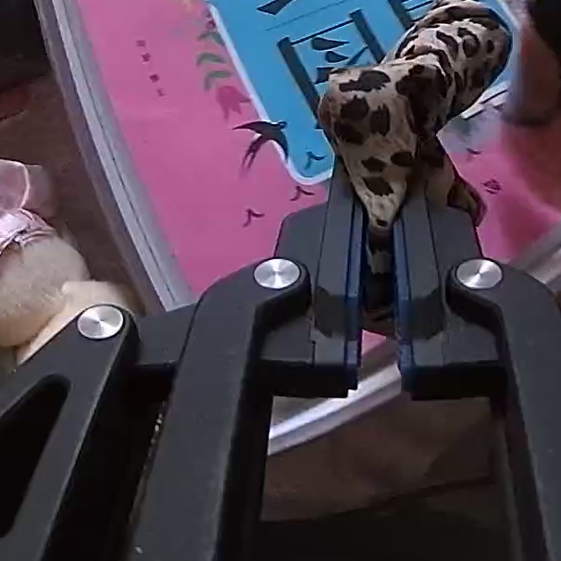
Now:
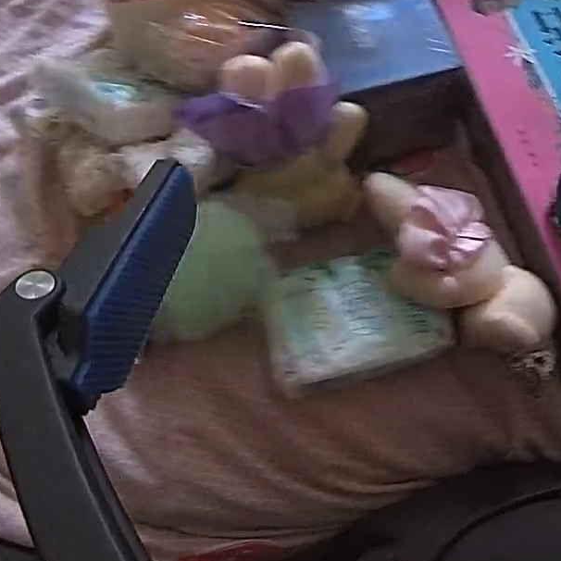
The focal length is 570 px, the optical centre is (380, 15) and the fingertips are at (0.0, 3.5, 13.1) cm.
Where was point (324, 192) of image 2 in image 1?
out of view
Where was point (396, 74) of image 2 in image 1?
out of view
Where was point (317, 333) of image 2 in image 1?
out of view
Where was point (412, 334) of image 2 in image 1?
out of view
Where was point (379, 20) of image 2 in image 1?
out of view
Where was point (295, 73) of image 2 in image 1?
out of view
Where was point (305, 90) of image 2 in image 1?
out of view
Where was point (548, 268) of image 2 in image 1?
[137, 272]
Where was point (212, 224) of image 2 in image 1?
out of view
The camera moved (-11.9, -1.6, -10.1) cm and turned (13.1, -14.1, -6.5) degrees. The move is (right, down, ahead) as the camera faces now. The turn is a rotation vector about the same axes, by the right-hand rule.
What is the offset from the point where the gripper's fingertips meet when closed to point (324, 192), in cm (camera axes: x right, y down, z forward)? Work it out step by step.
Same point in image 1: out of view, so can't triangulate
Estimated depth ≈ 24.8 cm
Right of the camera ≈ -2.5 cm
Down from the camera ≈ 8.0 cm
Offset = (right, down, depth) - fingertips = (-2.5, 8.0, 24.8) - (0.0, 3.5, 13.1) = (-2.5, 4.5, 11.7) cm
If I closed now, would that point be between the fingertips? no
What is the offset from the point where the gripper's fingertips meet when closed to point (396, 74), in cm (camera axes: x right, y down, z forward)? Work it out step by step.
Same point in image 1: out of view, so can't triangulate
Estimated depth ≈ 25.6 cm
Right of the camera = (x - centre x) × depth / focal length = (396 - 380) × 25.6 / 570 = 0.7 cm
Down from the camera = (y - centre y) × depth / focal length = (74 - 15) × 25.6 / 570 = 2.6 cm
Offset = (right, down, depth) - fingertips = (0.7, 2.6, 25.6) - (0.0, 3.5, 13.1) = (0.7, -0.9, 12.5) cm
If I closed now, would that point be between the fingertips? no
